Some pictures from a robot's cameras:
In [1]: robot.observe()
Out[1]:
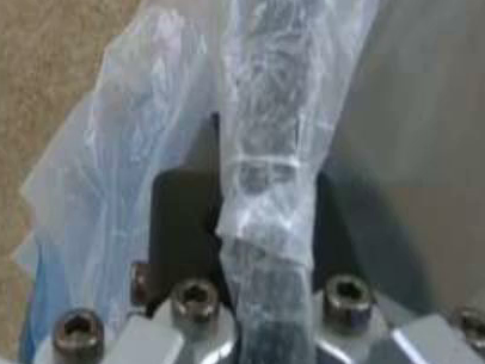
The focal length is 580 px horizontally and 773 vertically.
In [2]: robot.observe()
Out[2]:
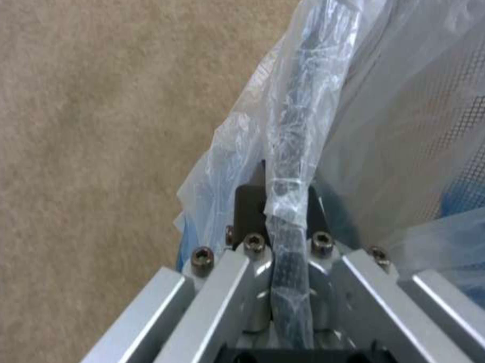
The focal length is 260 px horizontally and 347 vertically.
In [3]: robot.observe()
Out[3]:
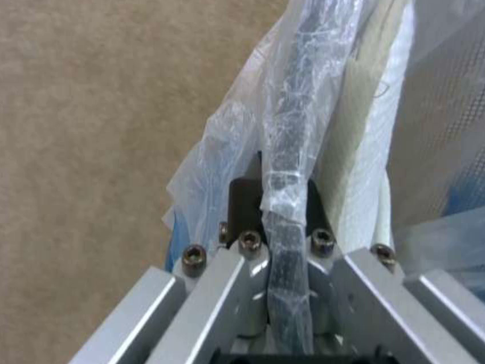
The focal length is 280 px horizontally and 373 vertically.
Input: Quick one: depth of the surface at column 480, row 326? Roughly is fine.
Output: About 7 cm
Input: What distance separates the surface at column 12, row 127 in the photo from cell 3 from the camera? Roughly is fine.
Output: About 37 cm
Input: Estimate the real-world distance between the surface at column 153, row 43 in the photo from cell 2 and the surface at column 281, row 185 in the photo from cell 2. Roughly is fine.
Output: About 39 cm
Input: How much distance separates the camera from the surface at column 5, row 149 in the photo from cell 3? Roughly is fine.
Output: About 36 cm
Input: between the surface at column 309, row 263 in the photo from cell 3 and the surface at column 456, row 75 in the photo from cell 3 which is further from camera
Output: The surface at column 456, row 75 in the photo from cell 3
